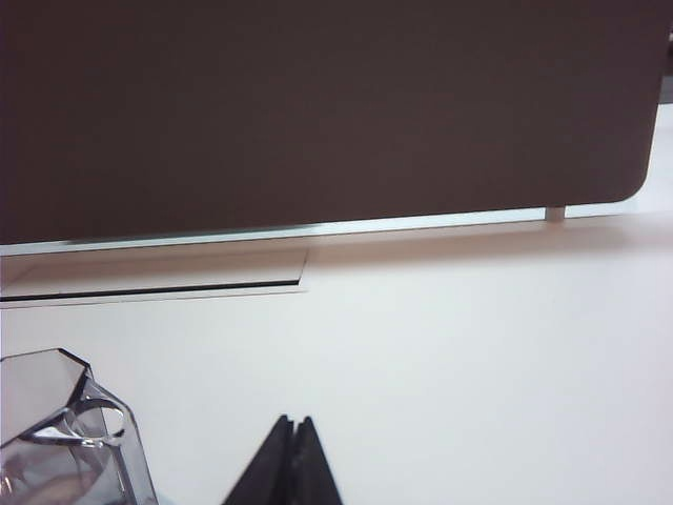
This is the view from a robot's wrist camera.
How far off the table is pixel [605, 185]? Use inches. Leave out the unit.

2.0

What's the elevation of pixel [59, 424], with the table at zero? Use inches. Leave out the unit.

3.9

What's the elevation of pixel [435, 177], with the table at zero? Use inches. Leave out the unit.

3.1

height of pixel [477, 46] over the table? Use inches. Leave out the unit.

8.8

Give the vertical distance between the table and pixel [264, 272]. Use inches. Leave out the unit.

0.0

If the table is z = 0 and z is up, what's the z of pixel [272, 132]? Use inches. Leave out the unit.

5.9

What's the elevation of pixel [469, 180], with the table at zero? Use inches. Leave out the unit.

2.8

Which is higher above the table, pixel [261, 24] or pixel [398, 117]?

pixel [261, 24]

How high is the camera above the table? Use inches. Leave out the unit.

9.8

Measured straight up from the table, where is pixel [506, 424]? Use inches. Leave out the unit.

0.0

